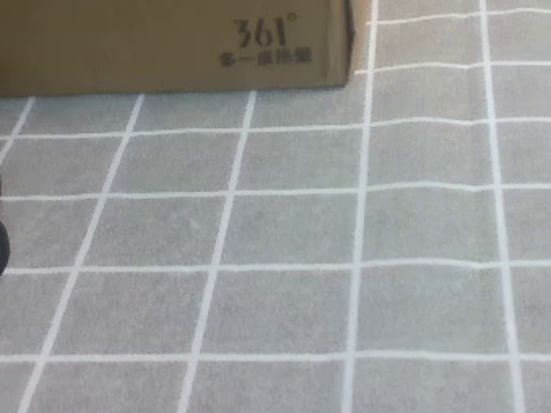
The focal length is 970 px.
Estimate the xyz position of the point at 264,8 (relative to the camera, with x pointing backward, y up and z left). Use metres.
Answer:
(-0.377, 0.076, 0.004)

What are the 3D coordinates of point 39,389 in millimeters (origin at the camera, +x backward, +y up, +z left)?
(-296, -55, 71)

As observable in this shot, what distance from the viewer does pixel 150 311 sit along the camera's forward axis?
0.316m

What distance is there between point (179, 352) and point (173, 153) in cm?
10.3

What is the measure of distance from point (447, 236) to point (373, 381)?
0.067 meters

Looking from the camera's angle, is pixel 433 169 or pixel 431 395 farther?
pixel 433 169

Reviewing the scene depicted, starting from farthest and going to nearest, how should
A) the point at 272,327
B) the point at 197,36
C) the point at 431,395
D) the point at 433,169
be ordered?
the point at 197,36
the point at 433,169
the point at 272,327
the point at 431,395

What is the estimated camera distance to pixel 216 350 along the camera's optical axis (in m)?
0.300

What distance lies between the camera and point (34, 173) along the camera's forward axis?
37.9 cm

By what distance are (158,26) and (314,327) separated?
5.90 inches

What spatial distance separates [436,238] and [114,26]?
156 millimetres

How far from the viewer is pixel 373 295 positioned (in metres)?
0.311

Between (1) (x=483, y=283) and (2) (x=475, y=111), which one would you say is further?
(2) (x=475, y=111)

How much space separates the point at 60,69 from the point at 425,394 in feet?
0.707

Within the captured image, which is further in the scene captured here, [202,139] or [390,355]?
[202,139]

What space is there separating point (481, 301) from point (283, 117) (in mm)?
124

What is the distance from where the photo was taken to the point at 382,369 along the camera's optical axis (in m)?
0.287

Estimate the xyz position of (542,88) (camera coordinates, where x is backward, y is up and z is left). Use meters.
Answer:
(-0.387, 0.047, -0.106)

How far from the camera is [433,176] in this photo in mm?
352

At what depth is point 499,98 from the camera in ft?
1.261

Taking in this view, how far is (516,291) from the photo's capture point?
30.5 centimetres

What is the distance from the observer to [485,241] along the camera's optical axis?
12.74 inches

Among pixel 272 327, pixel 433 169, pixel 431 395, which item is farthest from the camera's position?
pixel 433 169
